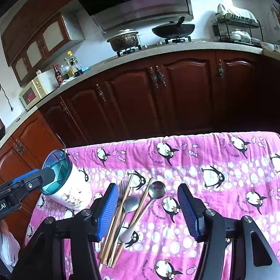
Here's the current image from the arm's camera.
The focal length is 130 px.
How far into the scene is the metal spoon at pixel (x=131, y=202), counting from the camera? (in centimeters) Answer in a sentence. The depth of the metal spoon at pixel (x=131, y=202) is 28.2 cm.
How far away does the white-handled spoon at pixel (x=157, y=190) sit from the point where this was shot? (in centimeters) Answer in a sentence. From the viewpoint of this photo, the white-handled spoon at pixel (x=157, y=190) is 29.3 cm away.
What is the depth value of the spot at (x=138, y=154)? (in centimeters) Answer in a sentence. The estimated depth of the spot at (x=138, y=154) from the camera is 35.1 cm.
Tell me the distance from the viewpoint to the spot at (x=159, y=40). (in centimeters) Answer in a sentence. The spot at (x=159, y=40) appears at a camera distance of 102.2 cm.
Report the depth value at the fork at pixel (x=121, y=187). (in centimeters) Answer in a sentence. Seen from the camera, the fork at pixel (x=121, y=187) lies at a depth of 33.0 cm.
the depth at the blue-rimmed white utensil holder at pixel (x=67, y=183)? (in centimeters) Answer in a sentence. The estimated depth of the blue-rimmed white utensil holder at pixel (x=67, y=183) from the camera is 25.5 cm.
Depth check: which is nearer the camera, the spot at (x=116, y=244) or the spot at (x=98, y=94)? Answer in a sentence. Between the spot at (x=98, y=94) and the spot at (x=116, y=244), the nearer to the camera turns out to be the spot at (x=116, y=244).
